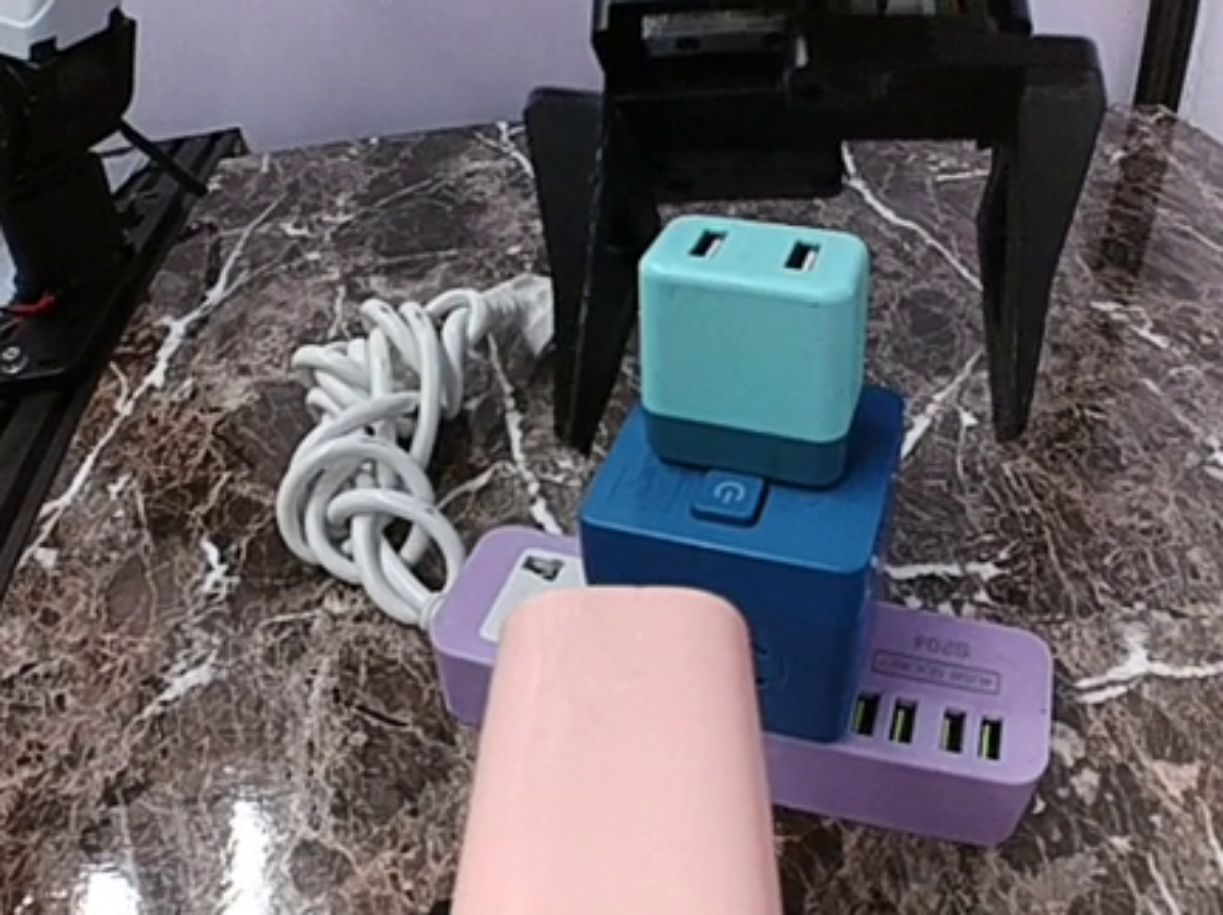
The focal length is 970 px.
Prompt: If a robot mixed up left and right and fetched what it thought was the right one of the plug and the strip in this image, which would it bring, the strip or the plug?
Response: The plug

Prompt: Which side of the strip needs a block so the teal USB adapter seen at 755,340 can't slide sideways into it, left or right, from the camera's view?
Response: Left

Prompt: If the items were listed from top to bottom as they appear in the image, would the teal USB adapter seen at 755,340 come before the strip?
Response: Yes

Prompt: Considering only the teal USB adapter seen at 755,340 and the plug, is the teal USB adapter seen at 755,340 in the foreground or the background?
Response: The background

